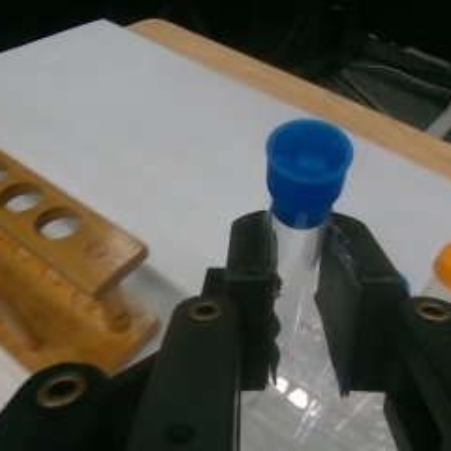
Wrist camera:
How broad is the blue cap? (in millimetres) 13 millimeters
What's your best estimate of how long the blue cap is? (in millimetres) 21 millimeters
Quick one: depth of the blue cap? (in millimetres) 73 millimeters
